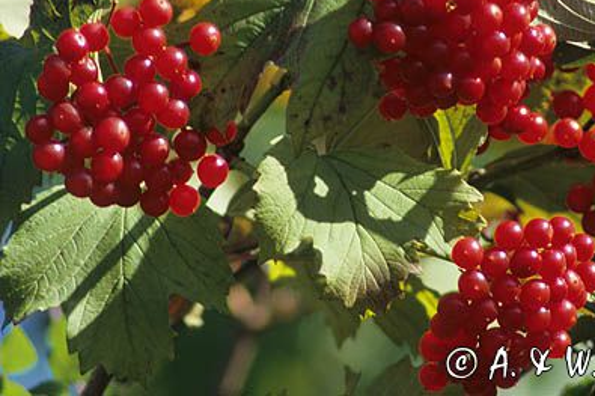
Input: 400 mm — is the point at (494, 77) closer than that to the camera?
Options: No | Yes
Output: No
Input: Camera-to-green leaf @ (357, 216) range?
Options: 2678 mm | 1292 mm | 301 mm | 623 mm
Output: 623 mm
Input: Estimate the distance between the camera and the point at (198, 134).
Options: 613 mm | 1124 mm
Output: 613 mm
